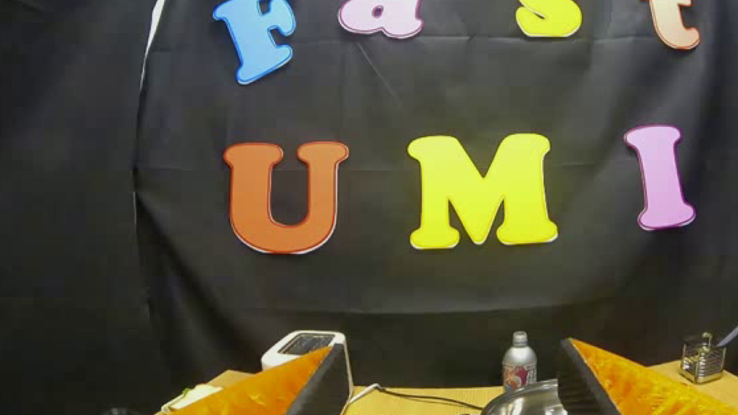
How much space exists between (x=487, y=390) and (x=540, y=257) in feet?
1.223

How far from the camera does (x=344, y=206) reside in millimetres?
1010

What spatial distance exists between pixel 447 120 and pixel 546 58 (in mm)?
333

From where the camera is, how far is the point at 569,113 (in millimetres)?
938

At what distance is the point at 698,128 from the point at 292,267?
1102 millimetres

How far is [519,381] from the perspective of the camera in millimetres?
658

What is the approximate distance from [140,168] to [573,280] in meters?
1.167

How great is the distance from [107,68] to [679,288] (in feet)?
5.344

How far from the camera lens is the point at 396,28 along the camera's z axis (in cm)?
103.2

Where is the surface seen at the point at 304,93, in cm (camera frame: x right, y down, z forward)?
(-17.4, -32.5, 104.5)

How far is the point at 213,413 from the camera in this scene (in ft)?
0.333

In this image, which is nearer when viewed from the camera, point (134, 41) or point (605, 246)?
point (605, 246)

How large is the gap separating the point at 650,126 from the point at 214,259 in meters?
1.167

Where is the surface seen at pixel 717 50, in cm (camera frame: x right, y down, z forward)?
(96.1, -49.4, 81.0)

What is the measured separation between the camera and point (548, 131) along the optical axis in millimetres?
951

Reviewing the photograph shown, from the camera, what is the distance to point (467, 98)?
3.277 feet

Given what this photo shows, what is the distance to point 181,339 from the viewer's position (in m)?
0.998

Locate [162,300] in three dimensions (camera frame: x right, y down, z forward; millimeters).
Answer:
(-559, 285, 1007)

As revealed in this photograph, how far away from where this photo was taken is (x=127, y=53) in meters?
1.017

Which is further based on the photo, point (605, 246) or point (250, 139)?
point (250, 139)
